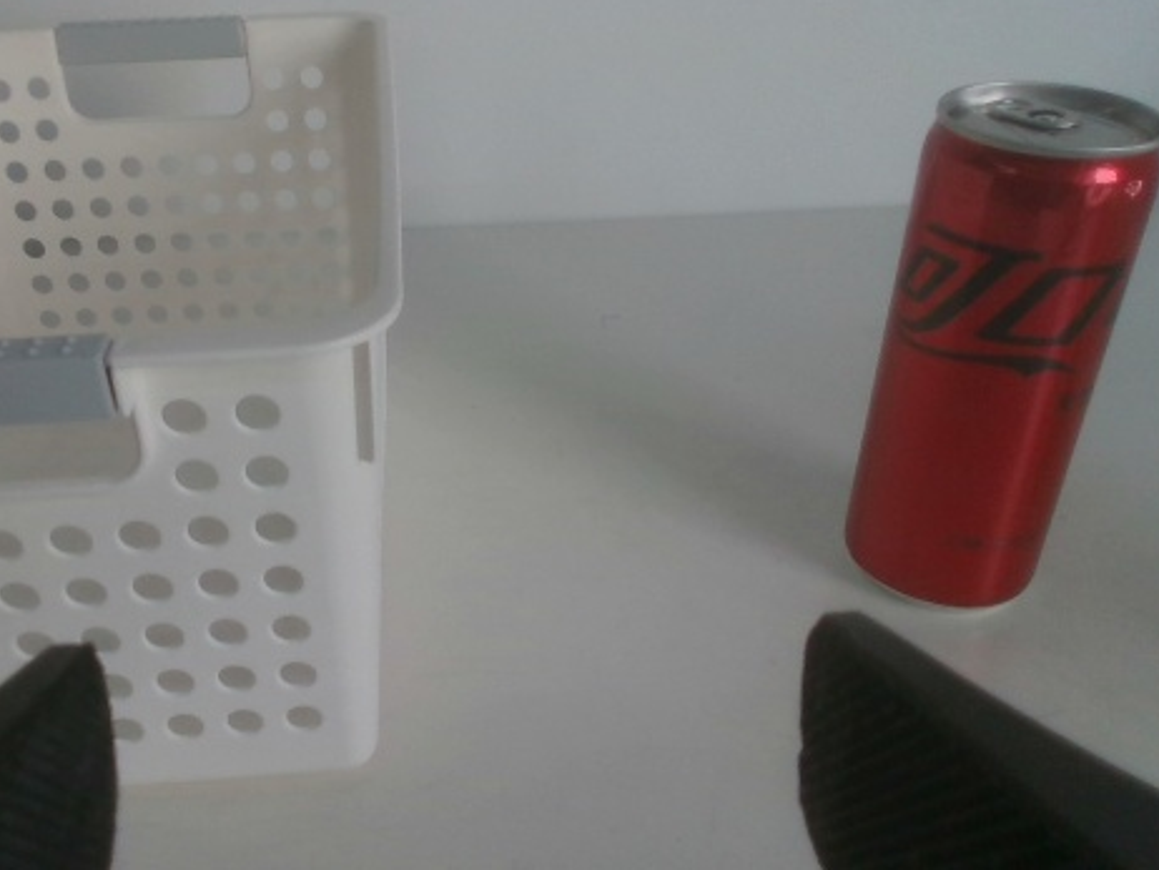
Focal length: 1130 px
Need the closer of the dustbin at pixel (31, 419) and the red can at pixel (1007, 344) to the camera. The dustbin
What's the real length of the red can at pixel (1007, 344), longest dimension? 15 cm
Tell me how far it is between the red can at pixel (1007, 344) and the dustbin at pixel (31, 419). 23 cm
